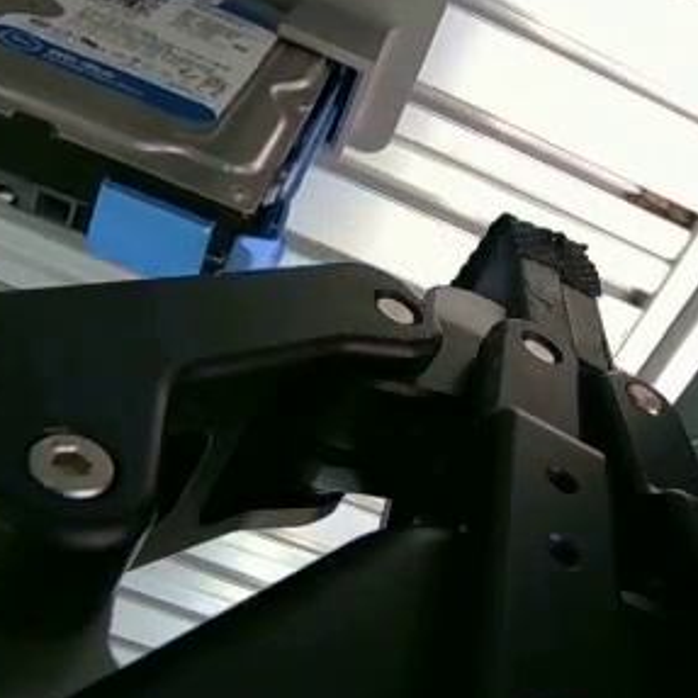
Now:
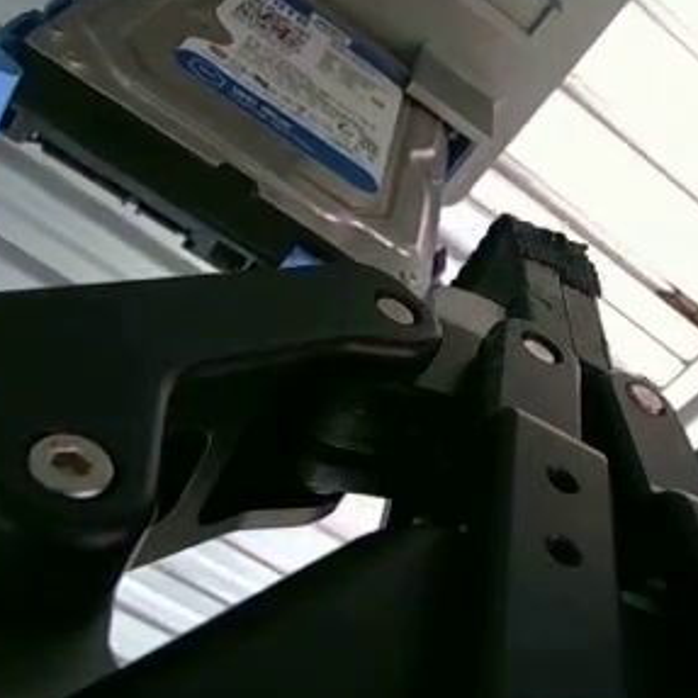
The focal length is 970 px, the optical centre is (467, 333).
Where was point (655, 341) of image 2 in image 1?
[631, 246]
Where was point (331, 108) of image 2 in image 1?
[176, 57]
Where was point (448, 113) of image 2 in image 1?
[329, 48]
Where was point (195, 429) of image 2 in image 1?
on the gripper
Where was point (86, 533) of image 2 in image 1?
on the gripper
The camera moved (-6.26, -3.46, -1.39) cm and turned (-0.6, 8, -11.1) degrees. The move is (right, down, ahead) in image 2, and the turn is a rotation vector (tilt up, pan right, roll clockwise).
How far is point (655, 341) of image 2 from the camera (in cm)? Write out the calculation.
Match in image 1: (631, 246)
Lens distortion: small
Without the rotation = (631, 246) rotated by (0.6, -8, 11.1) degrees = (509, 257)
Shift in x = 509 - 655 = -146 px
Pixels from centre = 509 - 467 = 42 px
Depth = (focal length * move right - pixels from centre * move ahead) / shift = (970 * (-6.26) - 42 * (-1.39)) / (-146) = (-6072.2 - (-58.38)) / (-146) = -6013.82 / (-146) = 41.2 cm
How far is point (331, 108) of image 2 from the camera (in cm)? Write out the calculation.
Match in image 1: (176, 57)
Lens distortion: small
Without the rotation = (176, 57) rotated by (0.6, -8, 11.1) degrees = (85, -35)
Shift in x = 85 - 331 = -246 px
Pixels from centre = 85 - 467 = -382 px
Depth = (focal length * move right - pixels from centre * move ahead) / shift = (970 * (-6.26) - (-382) * (-1.39)) / (-246) = (-6072.2 - 530.98) / (-246) = -6603.18 / (-246) = 26.8 cm
